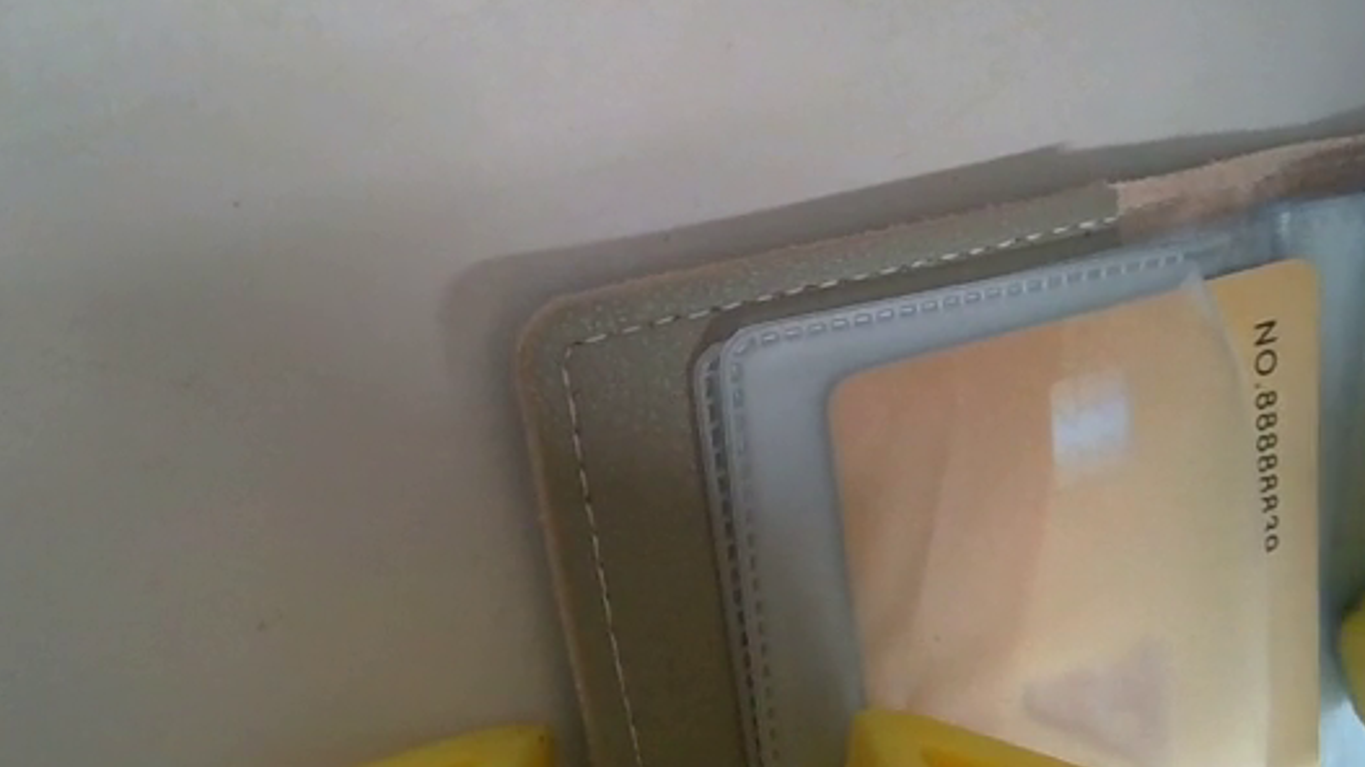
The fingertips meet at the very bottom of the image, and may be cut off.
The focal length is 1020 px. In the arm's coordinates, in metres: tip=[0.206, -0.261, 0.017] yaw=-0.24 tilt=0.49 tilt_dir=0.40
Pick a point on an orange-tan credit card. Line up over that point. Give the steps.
Orange-tan credit card: pixel (1042, 540)
Spot straight below the gripper: (697, 761)
Error right in the image ≈ 0.036 m
Error up in the image ≈ 0.017 m
Image right, in the arm's axes = (cos(yaw), sin(yaw)) = (cos(-0.24), sin(-0.24)) = (0.971, -0.238)
Image up, in the arm's axes = (-sin(yaw), cos(yaw)) = (0.238, 0.971)
Move = error right × image right + error up × image up = 0.036 × (0.971, -0.238) + 0.017 × (0.238, 0.971) = (0.039, 0.008) m
New position = tip + move = (0.206, -0.261) + (0.039, 0.008) = (0.245, -0.253) m
Distance to move = √(0.039² + 0.008²) = 0.040 m
Already lined up (within 0.02 m)? 0.040 ≥ 0.02, so no
